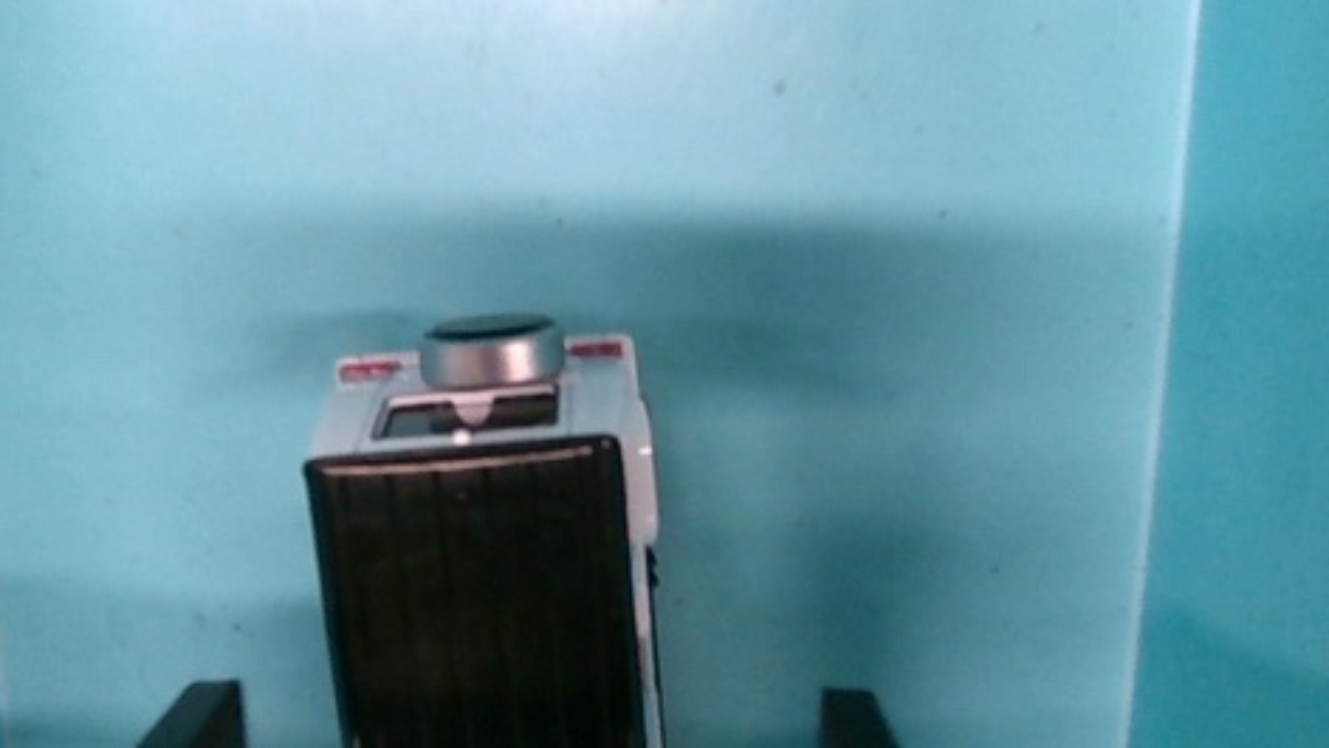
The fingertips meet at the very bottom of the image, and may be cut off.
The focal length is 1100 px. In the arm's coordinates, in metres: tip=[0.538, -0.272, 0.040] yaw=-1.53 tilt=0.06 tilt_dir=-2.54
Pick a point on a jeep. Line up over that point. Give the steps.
Jeep: at (503, 664)
Spot straight below the gripper: (541, 726)
Gap right in the image ≈ -0.005 m
Gap up in the image ≈ 0.016 m
Image right, in the arm's axes = (cos(yaw), sin(yaw)) = (cos(-1.53), sin(-1.53)) = (0.041, -0.999)
Image up, in the arm's axes = (-sin(yaw), cos(yaw)) = (0.999, 0.041)
Move = gap right * image right + gap up * image up = -0.005 * (0.041, -0.999) + 0.016 * (0.999, 0.041) = (0.016, 0.006) m
Goal = tip + move = (0.538, -0.272) + (0.016, 0.006) = (0.554, -0.266) m
Distance to move = sqrt(0.016^2 + 0.006^2) = 0.017 m
Already lined up (within 0.02 m)? 0.017 < 0.02, so yes
